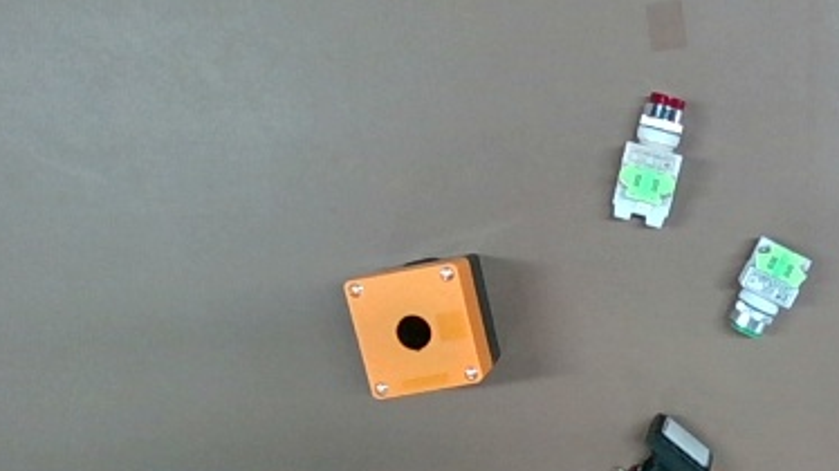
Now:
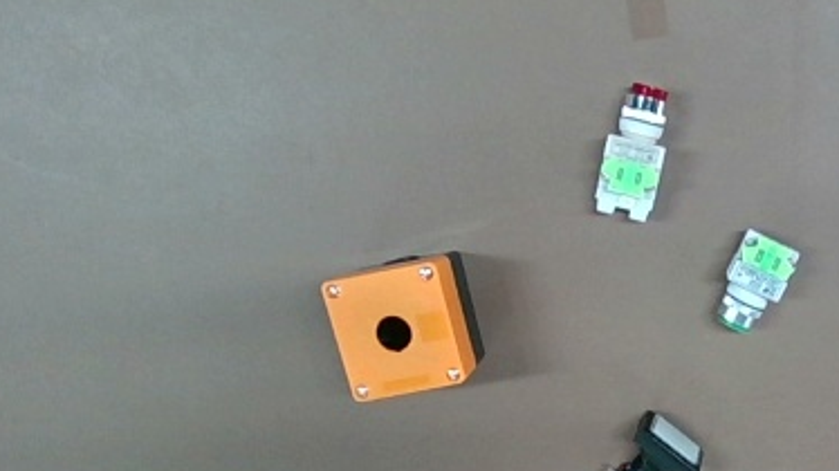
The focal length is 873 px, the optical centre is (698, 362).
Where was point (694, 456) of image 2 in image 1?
[704, 459]
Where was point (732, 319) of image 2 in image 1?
[744, 324]
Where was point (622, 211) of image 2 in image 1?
[638, 217]
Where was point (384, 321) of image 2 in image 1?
[404, 320]
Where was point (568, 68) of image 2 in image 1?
[588, 77]
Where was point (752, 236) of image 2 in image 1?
[765, 243]
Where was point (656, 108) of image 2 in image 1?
[673, 117]
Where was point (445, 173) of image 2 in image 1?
[465, 178]
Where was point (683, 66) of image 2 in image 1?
[700, 76]
